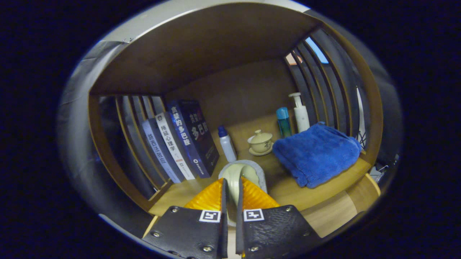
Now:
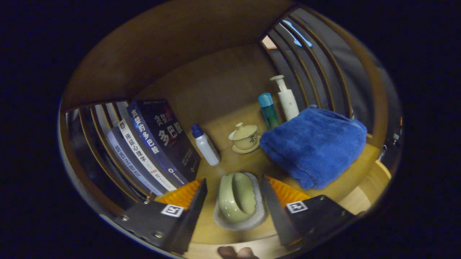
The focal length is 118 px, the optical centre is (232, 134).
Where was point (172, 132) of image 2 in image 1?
[201, 130]
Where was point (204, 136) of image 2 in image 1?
[227, 136]
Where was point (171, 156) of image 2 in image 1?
[198, 149]
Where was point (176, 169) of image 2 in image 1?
[201, 160]
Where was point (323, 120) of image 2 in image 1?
[326, 135]
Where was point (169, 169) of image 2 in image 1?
[194, 159]
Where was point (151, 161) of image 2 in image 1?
[179, 151]
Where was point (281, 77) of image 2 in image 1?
[298, 94]
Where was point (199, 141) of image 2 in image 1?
[223, 141]
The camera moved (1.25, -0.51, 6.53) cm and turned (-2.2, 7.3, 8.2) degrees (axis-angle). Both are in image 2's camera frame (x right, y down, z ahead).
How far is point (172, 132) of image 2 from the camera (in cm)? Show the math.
In image 1: (201, 130)
Lens distortion: too large to triangulate
Depth by eye ≈ 28.7 cm
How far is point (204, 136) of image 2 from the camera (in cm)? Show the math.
In image 1: (227, 136)
Lens distortion: small
Without the rotation = (227, 136) rotated by (2.2, -7.3, -8.2) degrees = (212, 133)
Disparity in x = 212 - 204 = 8 px, too small to triangulate
Depth by eye ≈ 29.4 cm
